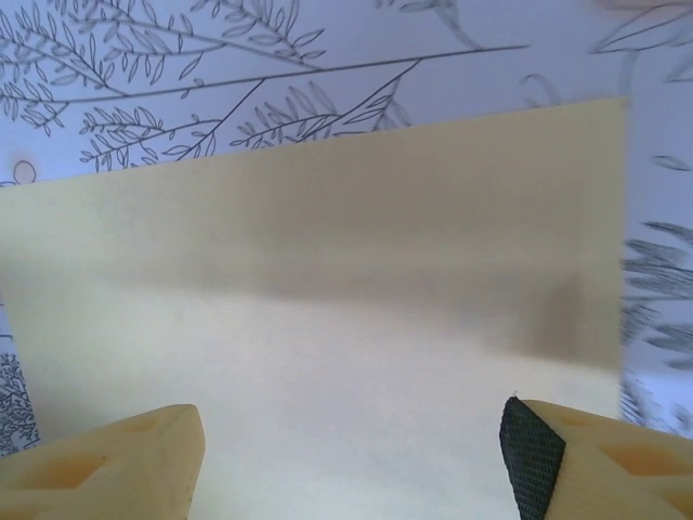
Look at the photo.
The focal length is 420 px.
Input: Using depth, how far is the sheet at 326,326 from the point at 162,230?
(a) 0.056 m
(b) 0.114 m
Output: a
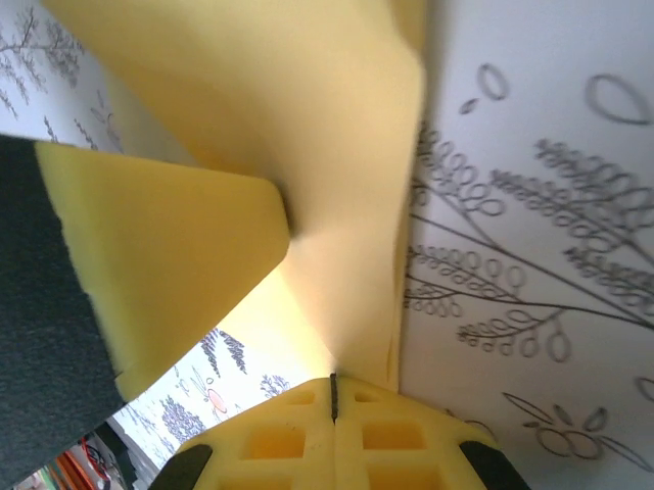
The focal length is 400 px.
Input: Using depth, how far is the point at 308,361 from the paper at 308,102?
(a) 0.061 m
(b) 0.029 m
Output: a
